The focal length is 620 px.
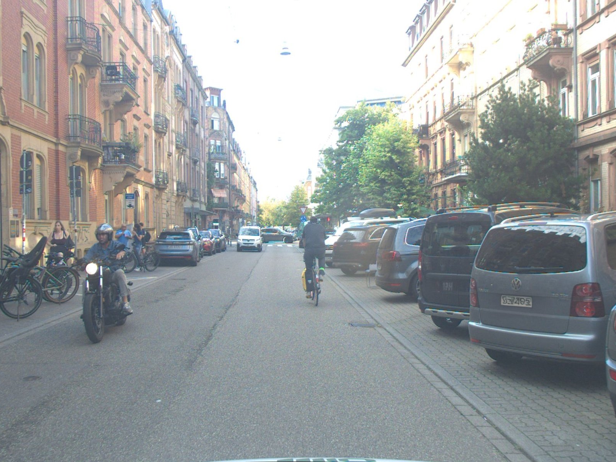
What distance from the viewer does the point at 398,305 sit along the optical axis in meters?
12.7

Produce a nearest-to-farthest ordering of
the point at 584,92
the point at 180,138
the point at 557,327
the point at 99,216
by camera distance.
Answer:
the point at 557,327
the point at 584,92
the point at 99,216
the point at 180,138

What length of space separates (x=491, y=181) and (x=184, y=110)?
34210 mm

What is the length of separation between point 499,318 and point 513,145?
695 inches

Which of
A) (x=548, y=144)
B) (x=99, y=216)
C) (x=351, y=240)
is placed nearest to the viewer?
(x=351, y=240)

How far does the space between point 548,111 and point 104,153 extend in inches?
737

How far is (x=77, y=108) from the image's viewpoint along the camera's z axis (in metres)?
24.3

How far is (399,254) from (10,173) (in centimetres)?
1210

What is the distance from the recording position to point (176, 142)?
49256 mm

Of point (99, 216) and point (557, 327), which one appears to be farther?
point (99, 216)

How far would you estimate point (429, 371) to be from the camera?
23.3 feet

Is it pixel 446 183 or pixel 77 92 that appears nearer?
pixel 77 92

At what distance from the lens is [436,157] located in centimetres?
4811

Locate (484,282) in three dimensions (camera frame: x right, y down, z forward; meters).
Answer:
(1.91, 0.53, 6.79)

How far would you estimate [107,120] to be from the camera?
94.5ft

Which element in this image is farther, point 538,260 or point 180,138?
point 180,138

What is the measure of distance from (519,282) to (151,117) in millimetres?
35879

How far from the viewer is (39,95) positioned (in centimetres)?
2114

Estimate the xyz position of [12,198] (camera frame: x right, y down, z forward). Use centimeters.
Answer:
(-882, -91, 1832)

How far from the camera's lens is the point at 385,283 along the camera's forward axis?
13.1 metres

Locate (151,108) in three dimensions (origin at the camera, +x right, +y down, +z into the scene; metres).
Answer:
(-9.98, -7.40, 39.29)

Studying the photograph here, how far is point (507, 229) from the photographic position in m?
6.81

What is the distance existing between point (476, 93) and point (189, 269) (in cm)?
2178
